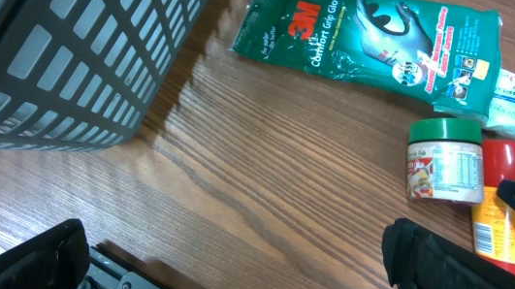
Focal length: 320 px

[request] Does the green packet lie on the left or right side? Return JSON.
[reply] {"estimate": "right"}
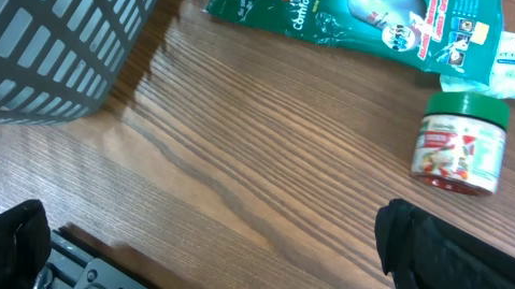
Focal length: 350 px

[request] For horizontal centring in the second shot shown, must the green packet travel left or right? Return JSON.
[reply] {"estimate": "left"}
